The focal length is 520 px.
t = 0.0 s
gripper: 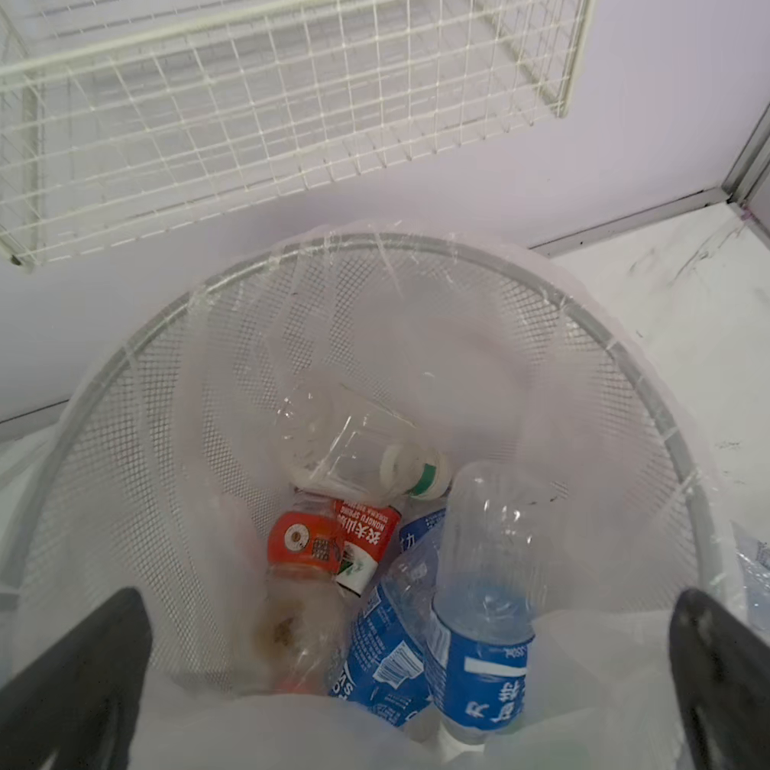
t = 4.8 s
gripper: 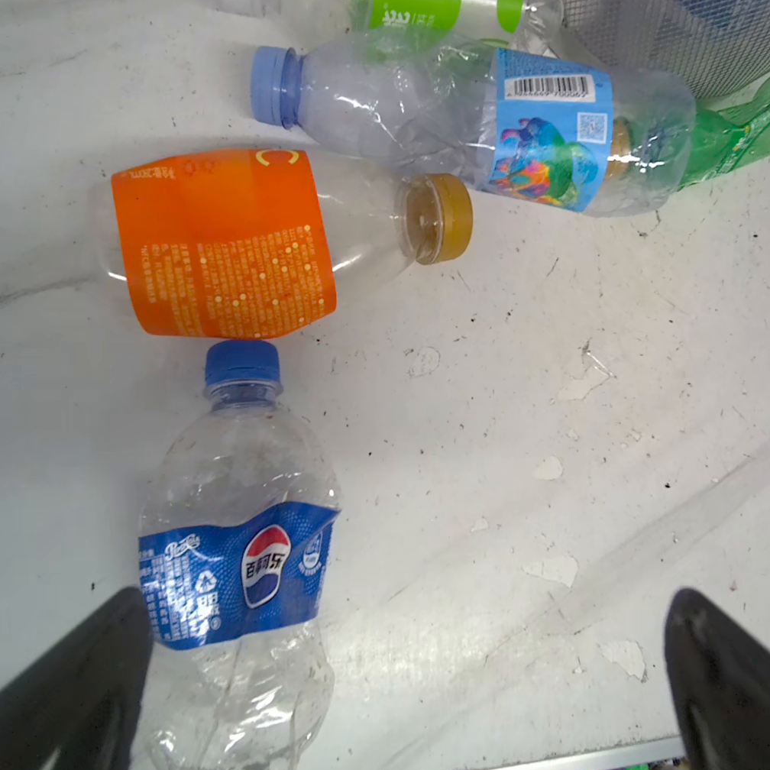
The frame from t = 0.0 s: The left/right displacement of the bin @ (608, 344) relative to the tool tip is 9.0cm right.
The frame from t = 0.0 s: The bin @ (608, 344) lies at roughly 23.2cm from the camera.
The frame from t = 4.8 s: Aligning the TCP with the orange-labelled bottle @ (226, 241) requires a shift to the left.
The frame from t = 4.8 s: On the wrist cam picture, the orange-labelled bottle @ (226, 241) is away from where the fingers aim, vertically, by 2.7cm up.
